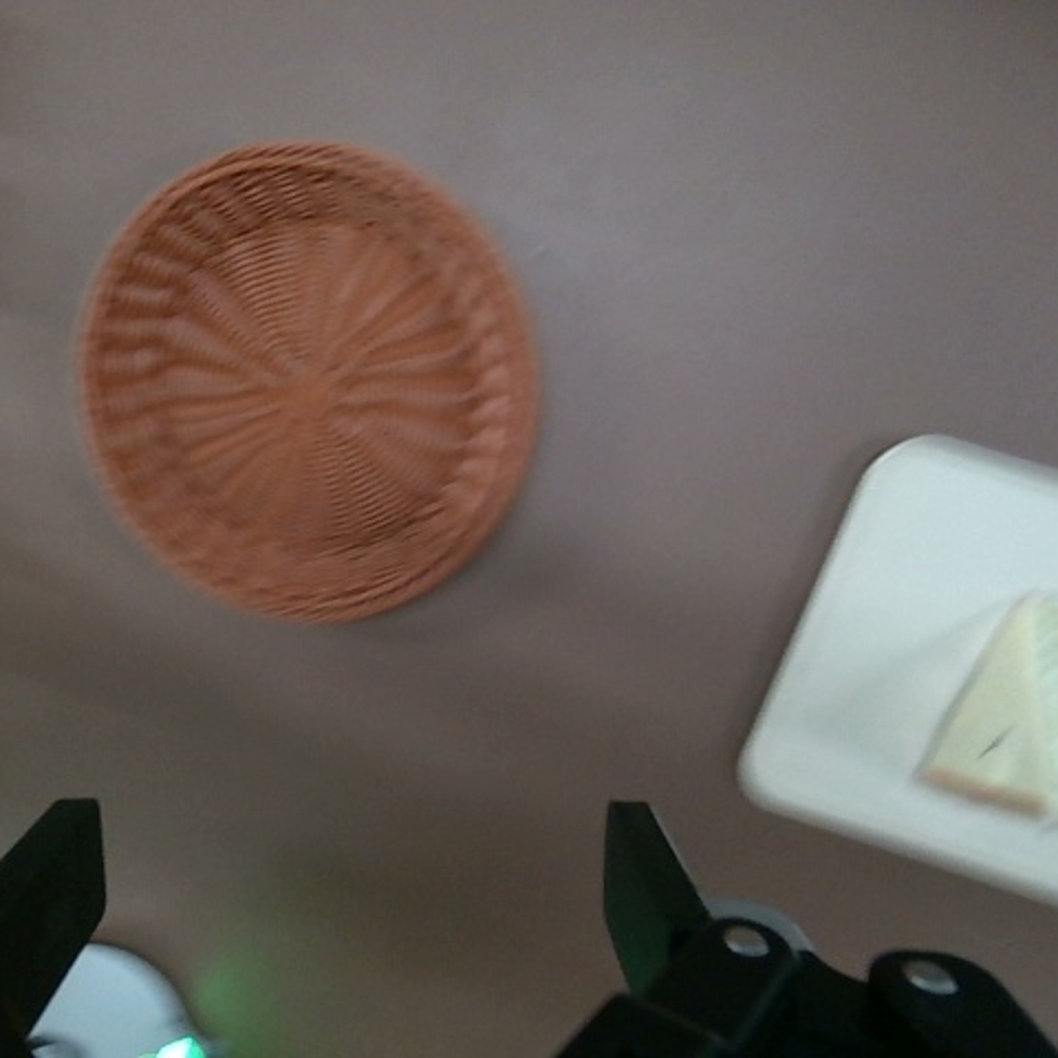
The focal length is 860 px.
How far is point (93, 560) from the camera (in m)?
0.636
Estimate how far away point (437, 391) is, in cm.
55.9
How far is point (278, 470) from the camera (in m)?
0.588
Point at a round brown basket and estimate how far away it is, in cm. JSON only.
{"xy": [309, 369], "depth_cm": 57.0}
